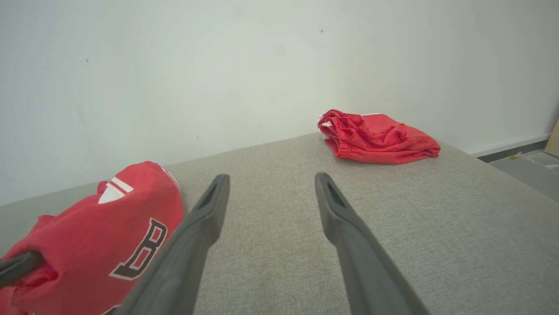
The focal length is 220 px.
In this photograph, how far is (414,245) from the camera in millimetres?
197

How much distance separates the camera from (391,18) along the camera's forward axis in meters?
0.529

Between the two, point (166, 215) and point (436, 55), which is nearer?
point (166, 215)

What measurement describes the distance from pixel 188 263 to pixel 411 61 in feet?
2.346

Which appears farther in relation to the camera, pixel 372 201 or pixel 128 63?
pixel 128 63

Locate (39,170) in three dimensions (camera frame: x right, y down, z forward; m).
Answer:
(-0.669, 0.041, 0.566)

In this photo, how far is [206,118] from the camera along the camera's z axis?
57.1 centimetres

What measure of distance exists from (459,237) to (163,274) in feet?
0.819

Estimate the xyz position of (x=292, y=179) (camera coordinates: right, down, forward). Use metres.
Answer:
(0.020, 0.034, 0.312)

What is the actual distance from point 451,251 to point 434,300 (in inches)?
2.07

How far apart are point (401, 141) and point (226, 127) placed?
0.431m

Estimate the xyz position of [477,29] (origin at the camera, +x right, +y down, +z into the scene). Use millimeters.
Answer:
(562, -354, 569)

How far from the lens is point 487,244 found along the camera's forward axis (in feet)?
0.609

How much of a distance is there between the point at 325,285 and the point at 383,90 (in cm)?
57.9

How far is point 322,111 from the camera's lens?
60.7 cm

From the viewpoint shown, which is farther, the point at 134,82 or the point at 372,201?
the point at 134,82

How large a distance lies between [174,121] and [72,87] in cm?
24.4

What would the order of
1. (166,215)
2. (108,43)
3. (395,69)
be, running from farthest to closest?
(395,69), (108,43), (166,215)

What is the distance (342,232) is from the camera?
77 mm

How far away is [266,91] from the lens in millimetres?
563

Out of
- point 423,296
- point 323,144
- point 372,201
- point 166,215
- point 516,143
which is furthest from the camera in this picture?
point 516,143

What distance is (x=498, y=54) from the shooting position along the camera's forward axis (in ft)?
1.990

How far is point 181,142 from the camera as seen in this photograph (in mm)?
589
